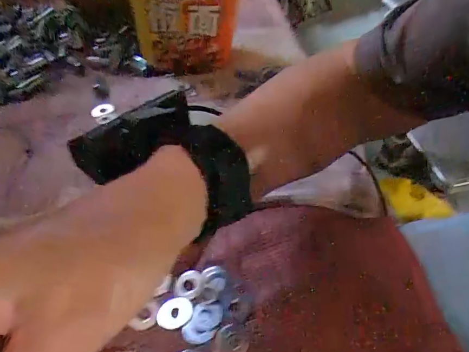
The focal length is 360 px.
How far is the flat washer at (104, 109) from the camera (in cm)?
39.4
